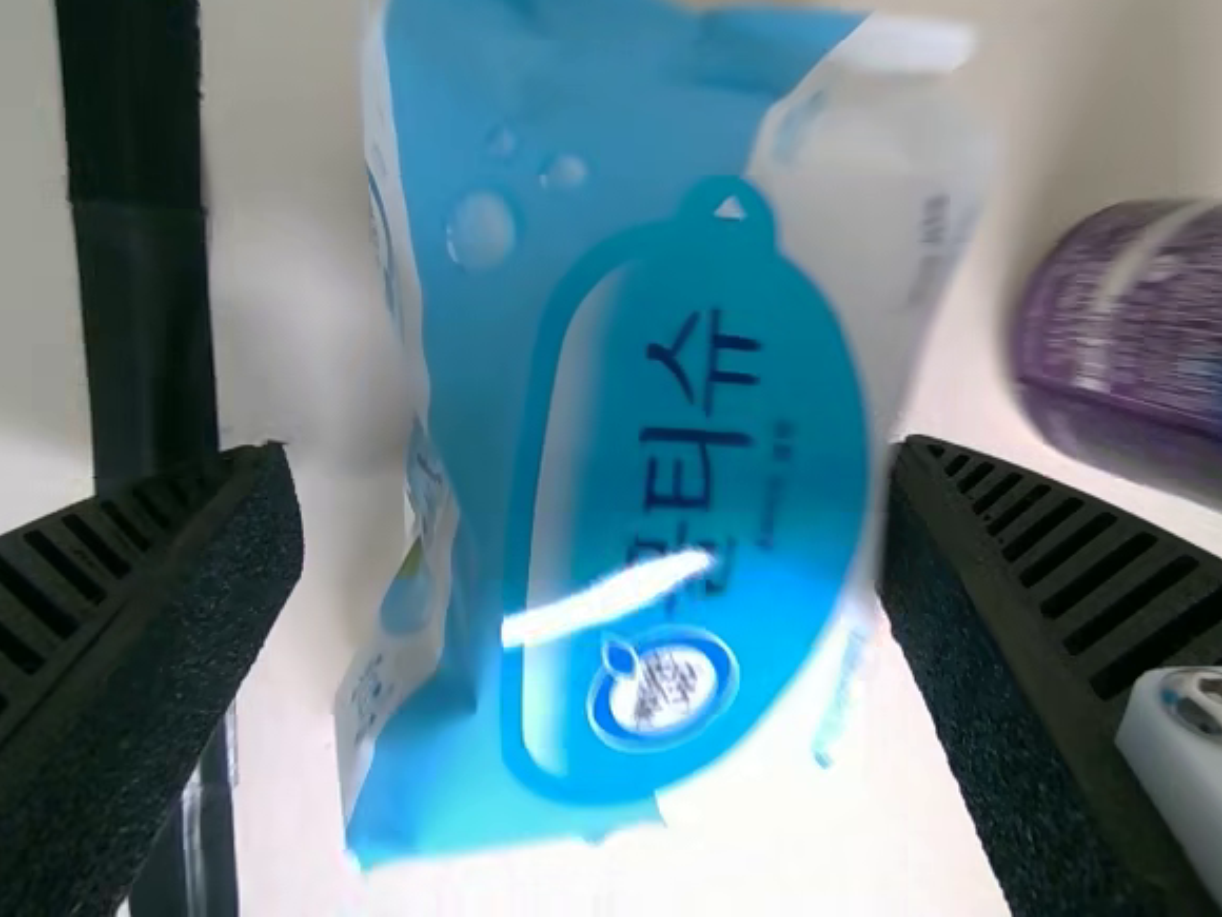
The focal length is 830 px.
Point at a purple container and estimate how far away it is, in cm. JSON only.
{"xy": [1166, 317], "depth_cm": 13.6}
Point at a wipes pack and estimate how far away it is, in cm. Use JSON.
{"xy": [668, 226], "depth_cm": 9.0}
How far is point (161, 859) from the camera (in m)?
0.151
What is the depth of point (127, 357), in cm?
13.1
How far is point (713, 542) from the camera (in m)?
0.098
